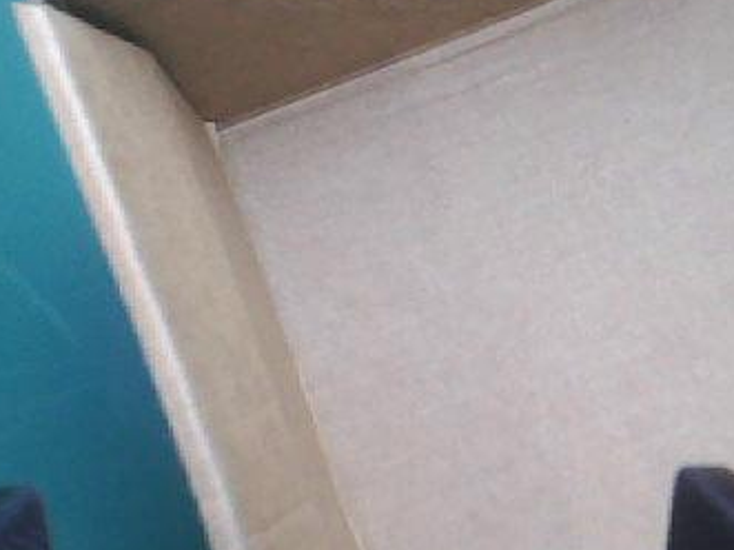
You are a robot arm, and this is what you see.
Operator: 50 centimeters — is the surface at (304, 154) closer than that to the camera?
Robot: yes
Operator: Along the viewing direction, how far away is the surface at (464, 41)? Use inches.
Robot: Around 10.3 inches.
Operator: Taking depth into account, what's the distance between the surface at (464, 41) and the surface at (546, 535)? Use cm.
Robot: I get 11.7 centimeters.
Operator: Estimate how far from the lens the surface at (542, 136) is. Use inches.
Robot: 10.2 inches or so.
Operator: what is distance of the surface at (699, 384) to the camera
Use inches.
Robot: Around 9.9 inches.
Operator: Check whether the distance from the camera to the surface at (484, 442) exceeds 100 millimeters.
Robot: yes
